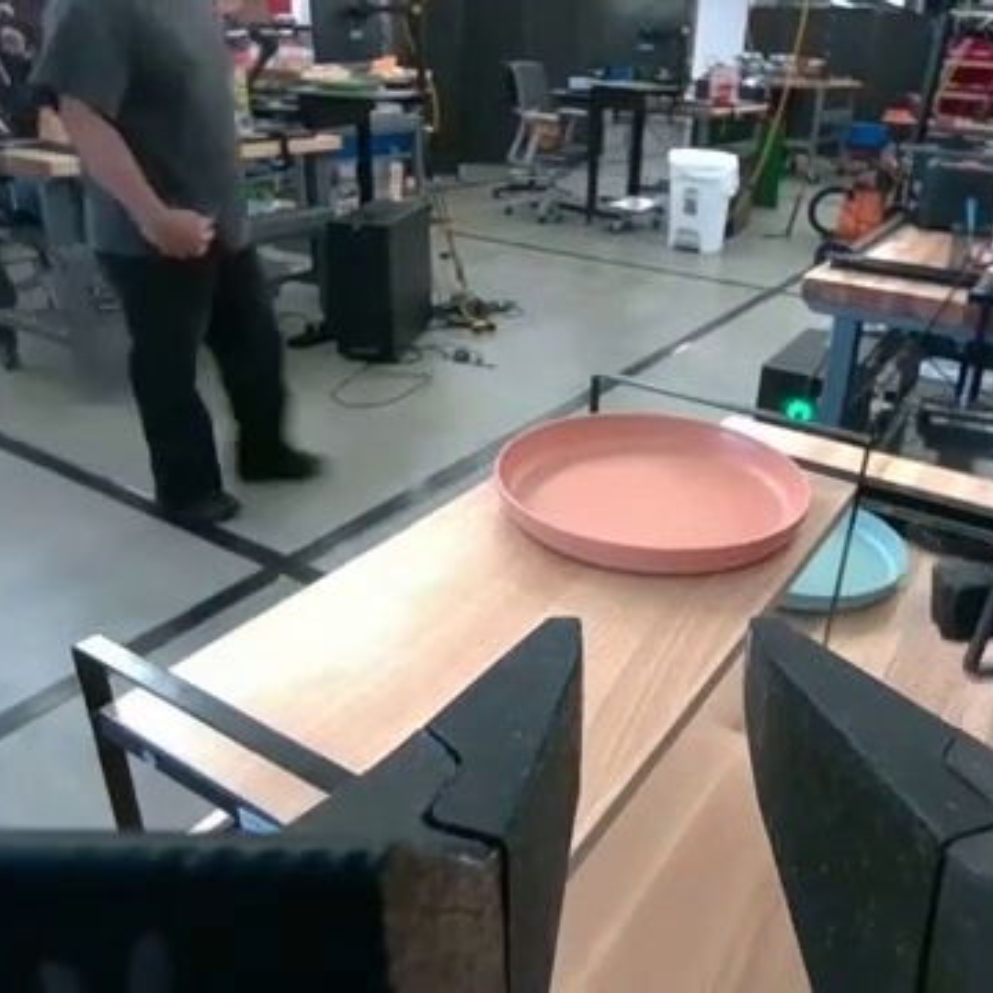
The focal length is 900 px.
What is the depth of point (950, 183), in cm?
215.4
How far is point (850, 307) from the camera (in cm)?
176.8
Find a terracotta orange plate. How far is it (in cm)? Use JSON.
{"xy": [663, 497], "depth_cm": 55.4}
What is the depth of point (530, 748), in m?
0.070
